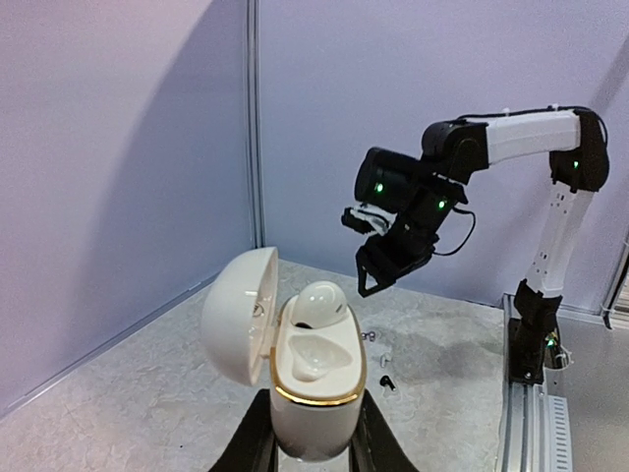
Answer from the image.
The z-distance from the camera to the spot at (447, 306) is 721 mm.
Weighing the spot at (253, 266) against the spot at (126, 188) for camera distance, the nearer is the spot at (253, 266).
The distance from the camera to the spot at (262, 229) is 1049 mm.
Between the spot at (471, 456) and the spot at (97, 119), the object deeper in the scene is the spot at (97, 119).
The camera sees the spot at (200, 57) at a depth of 702 mm.
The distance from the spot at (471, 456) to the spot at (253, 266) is 478 mm.
